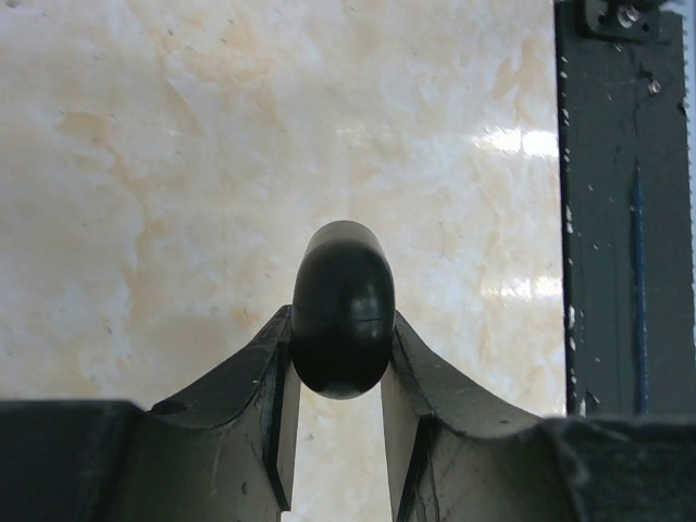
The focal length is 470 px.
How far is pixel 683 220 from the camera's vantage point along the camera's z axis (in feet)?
1.135

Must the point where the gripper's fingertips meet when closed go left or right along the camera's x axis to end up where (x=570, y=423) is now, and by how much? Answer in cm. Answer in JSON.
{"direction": "right", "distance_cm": 1.9}

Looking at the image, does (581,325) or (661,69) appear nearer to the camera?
(581,325)

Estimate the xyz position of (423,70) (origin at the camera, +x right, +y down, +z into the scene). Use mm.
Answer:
(44, -111, 273)

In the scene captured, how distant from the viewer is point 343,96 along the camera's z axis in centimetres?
25.4

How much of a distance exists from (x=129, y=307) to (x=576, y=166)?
285 millimetres

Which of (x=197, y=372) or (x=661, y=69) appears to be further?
(x=661, y=69)

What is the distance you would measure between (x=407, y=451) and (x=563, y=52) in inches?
12.59

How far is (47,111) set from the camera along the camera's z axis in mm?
202

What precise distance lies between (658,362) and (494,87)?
8.90 inches

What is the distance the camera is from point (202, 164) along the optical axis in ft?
0.744

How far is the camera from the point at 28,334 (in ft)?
0.652

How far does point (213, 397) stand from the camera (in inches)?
3.07

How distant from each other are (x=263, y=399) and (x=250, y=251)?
0.161 meters

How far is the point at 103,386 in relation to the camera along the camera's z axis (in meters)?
0.209

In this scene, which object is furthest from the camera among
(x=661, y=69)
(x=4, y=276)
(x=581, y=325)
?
(x=661, y=69)

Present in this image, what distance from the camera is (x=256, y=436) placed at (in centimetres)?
6.8

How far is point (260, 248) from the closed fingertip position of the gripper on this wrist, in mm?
100

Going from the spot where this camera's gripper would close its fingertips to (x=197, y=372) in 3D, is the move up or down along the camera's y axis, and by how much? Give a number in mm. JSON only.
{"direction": "down", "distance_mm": 34}

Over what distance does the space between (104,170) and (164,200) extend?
0.029 meters

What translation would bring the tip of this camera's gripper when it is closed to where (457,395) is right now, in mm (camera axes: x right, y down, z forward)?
(22, 4, -68)

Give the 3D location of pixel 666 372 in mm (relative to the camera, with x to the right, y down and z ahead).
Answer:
(228, 80, 338)

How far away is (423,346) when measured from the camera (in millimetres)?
108

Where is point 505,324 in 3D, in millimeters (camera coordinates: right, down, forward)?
(97, 39, 293)

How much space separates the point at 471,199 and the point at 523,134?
0.194 feet

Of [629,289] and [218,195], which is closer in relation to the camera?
[218,195]

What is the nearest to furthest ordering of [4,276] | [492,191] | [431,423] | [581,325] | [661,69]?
[431,423]
[4,276]
[492,191]
[581,325]
[661,69]
